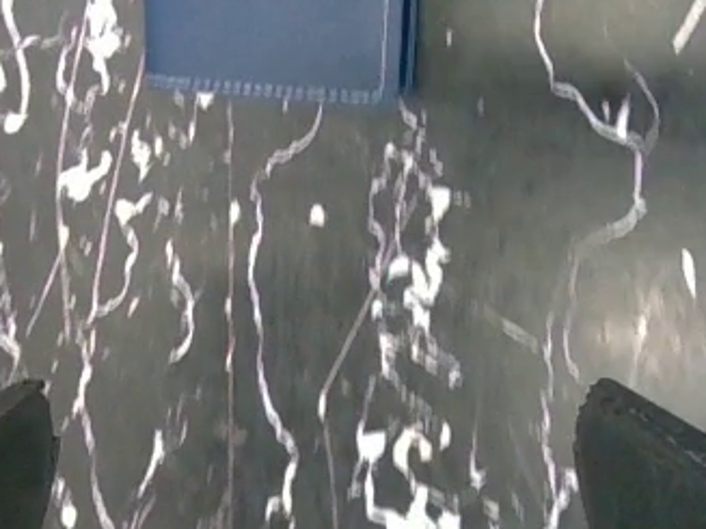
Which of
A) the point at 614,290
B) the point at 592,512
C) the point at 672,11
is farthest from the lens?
the point at 614,290

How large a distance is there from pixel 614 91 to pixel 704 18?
0.03 metres

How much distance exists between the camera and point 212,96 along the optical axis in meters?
0.27

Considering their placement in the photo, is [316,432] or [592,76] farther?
[316,432]

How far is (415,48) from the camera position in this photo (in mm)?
247

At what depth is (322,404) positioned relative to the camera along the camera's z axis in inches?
11.53

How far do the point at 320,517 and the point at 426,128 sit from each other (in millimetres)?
134

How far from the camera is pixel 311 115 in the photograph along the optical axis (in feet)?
0.87

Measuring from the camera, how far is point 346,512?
302 millimetres

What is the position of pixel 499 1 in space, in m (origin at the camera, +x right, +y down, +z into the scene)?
(0.037, -0.066, 0.238)

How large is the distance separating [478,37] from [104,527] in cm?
22.3

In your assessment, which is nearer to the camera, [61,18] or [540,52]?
[540,52]

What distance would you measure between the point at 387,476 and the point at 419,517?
0.02 meters

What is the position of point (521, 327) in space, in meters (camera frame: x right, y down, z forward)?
(0.047, 0.018, 0.262)

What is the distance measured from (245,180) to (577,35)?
0.10m

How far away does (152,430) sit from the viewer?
32.0 cm

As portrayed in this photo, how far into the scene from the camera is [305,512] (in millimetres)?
308

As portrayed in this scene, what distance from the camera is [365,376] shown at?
28.5 centimetres

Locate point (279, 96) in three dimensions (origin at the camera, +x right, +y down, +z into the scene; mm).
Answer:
(-19, -44, 246)

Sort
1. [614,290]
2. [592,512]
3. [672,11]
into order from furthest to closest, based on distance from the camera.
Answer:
[614,290] > [672,11] > [592,512]

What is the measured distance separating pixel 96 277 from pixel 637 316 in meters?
0.17

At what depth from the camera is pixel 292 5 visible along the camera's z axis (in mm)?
238

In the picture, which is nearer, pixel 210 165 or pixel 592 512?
pixel 592 512
